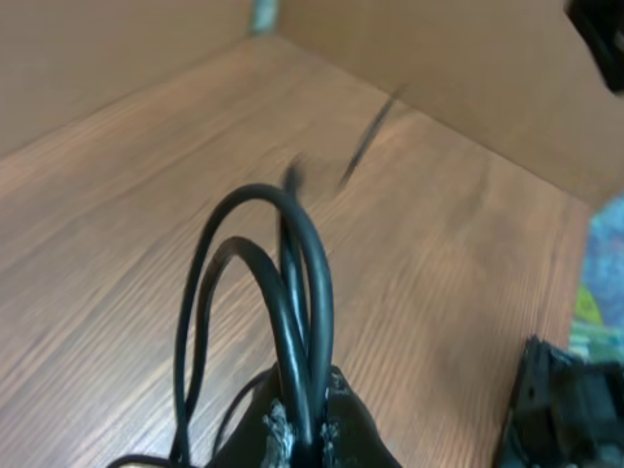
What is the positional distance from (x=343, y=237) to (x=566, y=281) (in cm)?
38.0

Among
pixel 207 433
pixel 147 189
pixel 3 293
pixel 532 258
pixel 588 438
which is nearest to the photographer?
pixel 588 438

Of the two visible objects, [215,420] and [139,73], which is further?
[139,73]

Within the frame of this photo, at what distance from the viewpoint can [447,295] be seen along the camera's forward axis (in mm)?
612

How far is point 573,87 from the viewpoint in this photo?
2.397 feet

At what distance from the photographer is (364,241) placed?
0.641 meters

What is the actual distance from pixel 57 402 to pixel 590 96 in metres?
0.896

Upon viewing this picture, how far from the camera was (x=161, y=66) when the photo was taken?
2.501 ft

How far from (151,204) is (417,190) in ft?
1.445

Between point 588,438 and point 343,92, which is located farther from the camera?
point 343,92

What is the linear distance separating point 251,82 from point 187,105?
153mm

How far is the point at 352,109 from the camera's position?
33.69 inches

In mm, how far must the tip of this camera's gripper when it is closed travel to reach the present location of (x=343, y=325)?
457

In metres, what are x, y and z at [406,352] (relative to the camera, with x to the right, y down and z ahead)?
(0.120, 0.152, 0.539)

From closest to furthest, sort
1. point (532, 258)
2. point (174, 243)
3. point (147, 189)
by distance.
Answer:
point (174, 243) < point (147, 189) < point (532, 258)

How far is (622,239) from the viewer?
2.830 feet

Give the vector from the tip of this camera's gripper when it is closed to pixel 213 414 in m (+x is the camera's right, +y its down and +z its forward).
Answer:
(-0.103, 0.155, 0.347)

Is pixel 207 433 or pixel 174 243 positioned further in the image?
pixel 174 243

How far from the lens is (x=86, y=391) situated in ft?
1.402

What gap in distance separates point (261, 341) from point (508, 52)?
0.664 meters

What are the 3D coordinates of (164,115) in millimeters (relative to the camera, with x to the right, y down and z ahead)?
(-250, -202, 716)

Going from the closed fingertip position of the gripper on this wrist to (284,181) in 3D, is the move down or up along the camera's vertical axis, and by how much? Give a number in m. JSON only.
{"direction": "up", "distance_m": 0.119}

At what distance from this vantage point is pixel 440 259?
2.142ft

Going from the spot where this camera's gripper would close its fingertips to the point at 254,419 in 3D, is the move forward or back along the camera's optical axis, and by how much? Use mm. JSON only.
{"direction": "back", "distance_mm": 28}

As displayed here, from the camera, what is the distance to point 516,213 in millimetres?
766

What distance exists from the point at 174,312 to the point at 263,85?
20.39 inches

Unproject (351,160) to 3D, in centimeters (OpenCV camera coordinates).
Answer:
(7.1, -13.1, 75.6)
